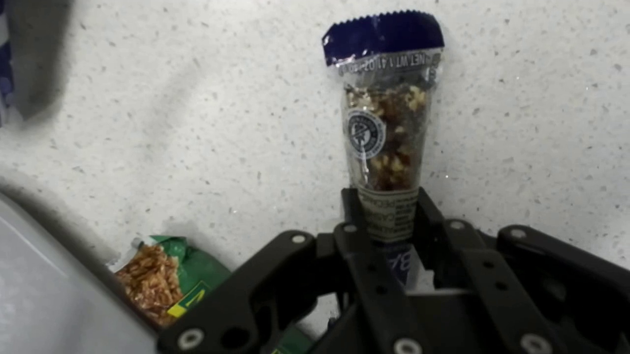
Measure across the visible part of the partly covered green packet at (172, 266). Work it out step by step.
Actual size ≈ 4.0 cm
Edges: (134, 303), (193, 247)
Apparent size = √((193 - 134)² + (303 - 247)²) = 81 px
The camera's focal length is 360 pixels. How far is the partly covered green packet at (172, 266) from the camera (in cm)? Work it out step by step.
Depth = focal length · actual size / apparent size = 360 · 4.0 / 81 = 17.8 cm
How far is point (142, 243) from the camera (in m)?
0.178
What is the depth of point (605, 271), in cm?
9.8
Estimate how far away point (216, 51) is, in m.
0.155
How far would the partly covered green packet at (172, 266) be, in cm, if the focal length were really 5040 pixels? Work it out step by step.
Depth = focal length · actual size / apparent size = 5040 · 4.0 / 81 = 248.9 cm
